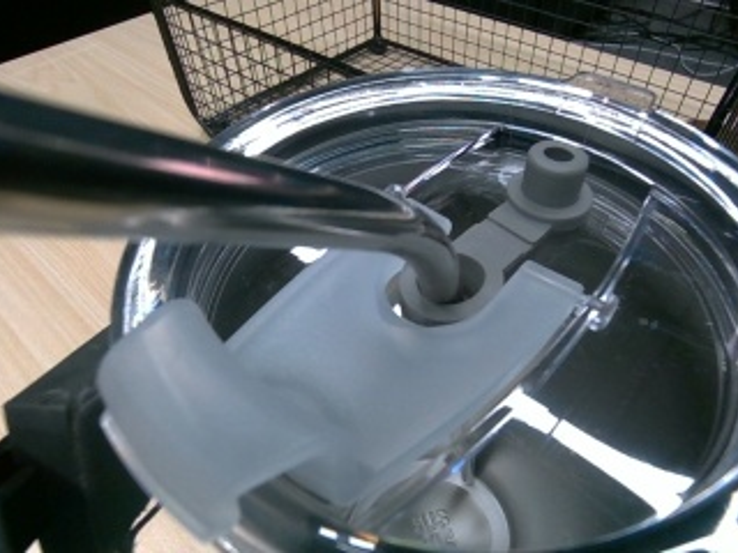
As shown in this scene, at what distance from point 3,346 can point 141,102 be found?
24.2 centimetres

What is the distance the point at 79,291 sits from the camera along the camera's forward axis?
28.6cm

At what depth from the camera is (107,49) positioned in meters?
0.499

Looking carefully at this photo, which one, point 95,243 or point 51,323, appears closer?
point 51,323

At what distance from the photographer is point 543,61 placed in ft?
1.447

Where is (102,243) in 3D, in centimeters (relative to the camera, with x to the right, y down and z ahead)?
(-16.0, -2.0, 31.1)

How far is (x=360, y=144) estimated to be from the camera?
119 millimetres

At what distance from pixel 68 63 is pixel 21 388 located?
0.366 meters

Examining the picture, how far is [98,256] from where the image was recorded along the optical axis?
0.994ft

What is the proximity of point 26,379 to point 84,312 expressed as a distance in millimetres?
42

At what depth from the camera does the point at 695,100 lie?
370 mm

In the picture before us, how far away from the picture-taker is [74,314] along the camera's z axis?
27.4 cm

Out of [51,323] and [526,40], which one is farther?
[526,40]

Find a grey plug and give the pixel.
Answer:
[550,178]

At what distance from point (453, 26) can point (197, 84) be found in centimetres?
26.4

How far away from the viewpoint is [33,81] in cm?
46.1

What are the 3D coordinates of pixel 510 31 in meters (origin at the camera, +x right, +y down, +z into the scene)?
(0.141, -0.243, 0.485)

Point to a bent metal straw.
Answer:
(162, 183)

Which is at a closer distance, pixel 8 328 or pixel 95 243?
pixel 8 328
